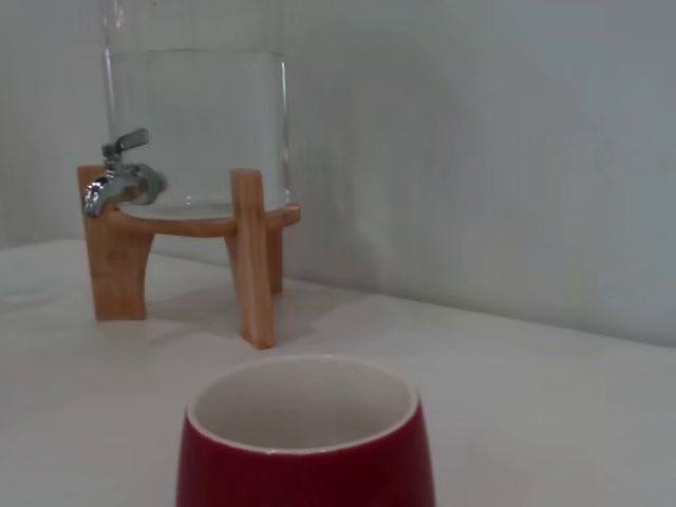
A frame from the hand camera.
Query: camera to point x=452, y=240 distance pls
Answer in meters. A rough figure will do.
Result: 0.61
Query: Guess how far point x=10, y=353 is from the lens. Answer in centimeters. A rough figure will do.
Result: 51
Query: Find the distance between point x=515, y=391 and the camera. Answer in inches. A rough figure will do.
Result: 17
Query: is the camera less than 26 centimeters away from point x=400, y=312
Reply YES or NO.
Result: NO
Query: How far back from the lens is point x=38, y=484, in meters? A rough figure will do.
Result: 0.33
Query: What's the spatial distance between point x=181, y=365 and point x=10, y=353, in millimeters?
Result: 144
